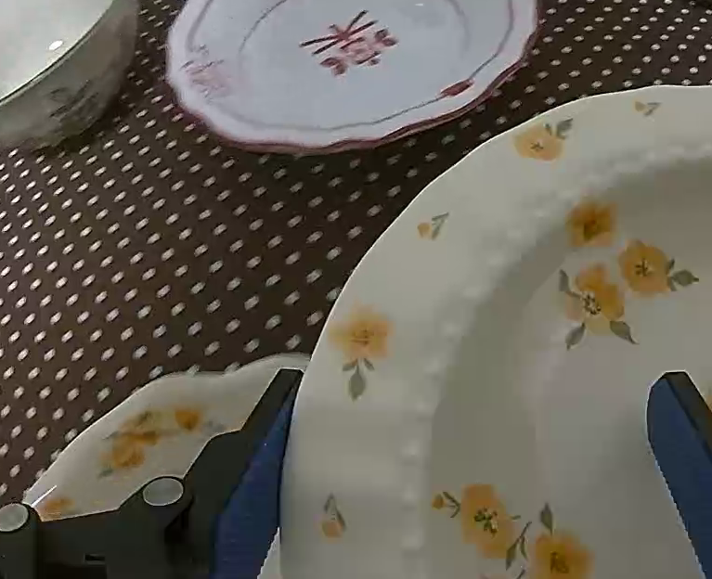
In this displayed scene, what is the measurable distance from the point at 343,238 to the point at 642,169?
0.126m

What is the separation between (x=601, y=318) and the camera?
12.0cm

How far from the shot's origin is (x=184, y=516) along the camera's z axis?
0.079m

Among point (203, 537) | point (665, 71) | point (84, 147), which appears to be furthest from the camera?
point (84, 147)

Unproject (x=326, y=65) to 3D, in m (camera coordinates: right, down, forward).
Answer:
(-0.017, -0.103, 0.251)

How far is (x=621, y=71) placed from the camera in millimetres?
232

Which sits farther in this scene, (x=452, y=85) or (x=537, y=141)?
(x=452, y=85)

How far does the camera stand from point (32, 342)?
0.222 metres

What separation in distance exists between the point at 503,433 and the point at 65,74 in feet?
0.687

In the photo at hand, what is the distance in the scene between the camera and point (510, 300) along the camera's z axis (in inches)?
4.36

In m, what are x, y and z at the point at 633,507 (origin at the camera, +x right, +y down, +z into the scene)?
(0.057, 0.049, 0.107)

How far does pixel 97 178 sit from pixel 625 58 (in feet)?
0.863

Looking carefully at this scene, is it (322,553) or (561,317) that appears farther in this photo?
(561,317)

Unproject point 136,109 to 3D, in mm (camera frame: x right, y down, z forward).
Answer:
(-117, -88, 270)

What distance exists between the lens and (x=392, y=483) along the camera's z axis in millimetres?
94

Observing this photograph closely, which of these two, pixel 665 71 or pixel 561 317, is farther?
pixel 665 71

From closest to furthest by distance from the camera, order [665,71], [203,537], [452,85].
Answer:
[203,537], [452,85], [665,71]

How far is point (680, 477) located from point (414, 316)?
0.190ft

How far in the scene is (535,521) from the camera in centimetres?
10.7

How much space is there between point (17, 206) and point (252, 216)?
140 millimetres

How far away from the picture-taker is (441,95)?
0.205 m

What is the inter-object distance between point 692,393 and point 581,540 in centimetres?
3.9

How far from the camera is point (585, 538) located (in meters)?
0.105
